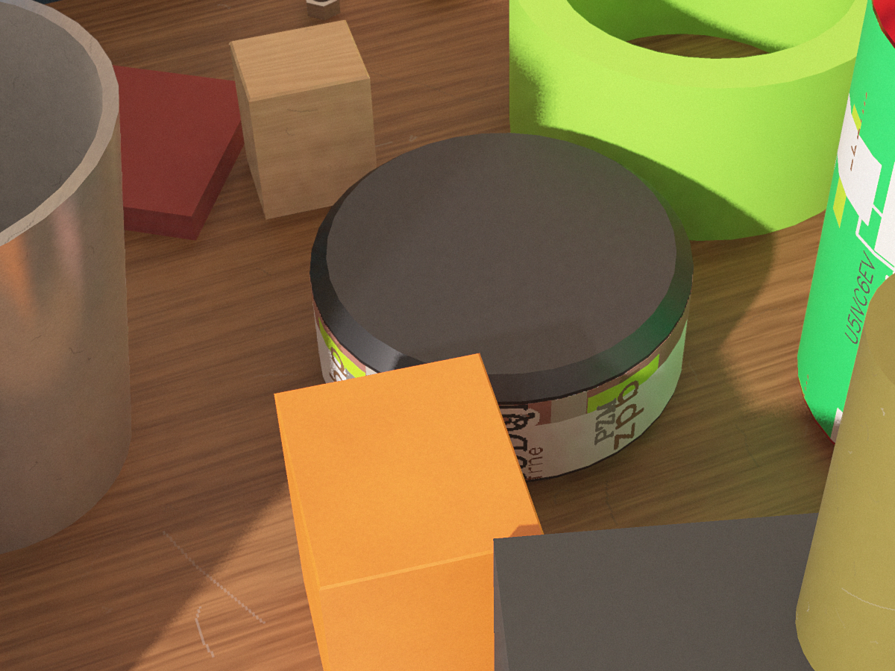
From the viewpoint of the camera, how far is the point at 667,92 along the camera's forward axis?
1.213 ft

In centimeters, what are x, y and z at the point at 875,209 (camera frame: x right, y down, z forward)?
(8.1, -2.4, 30.3)

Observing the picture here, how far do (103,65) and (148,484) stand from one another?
97 millimetres

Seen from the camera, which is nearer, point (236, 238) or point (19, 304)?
point (19, 304)

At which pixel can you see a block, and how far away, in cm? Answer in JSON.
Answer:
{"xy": [304, 115], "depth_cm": 39.0}

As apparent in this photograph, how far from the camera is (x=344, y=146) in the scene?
40.0 centimetres

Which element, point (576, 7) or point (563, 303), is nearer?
point (563, 303)

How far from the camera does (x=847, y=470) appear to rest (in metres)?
0.21

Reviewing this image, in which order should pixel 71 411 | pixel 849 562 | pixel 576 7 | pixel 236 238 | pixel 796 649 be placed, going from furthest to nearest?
pixel 576 7
pixel 236 238
pixel 71 411
pixel 796 649
pixel 849 562

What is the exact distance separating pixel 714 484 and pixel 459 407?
0.09m

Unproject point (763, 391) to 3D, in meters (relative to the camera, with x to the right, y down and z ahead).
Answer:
(0.073, 0.013, 0.367)

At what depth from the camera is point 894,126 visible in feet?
0.95

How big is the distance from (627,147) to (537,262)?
0.05 metres

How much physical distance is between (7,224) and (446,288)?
0.10 metres

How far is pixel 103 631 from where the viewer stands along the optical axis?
32.6 centimetres

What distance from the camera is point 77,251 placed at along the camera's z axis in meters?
0.29

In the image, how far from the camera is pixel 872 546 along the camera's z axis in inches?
8.40

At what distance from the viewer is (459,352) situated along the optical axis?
330 millimetres
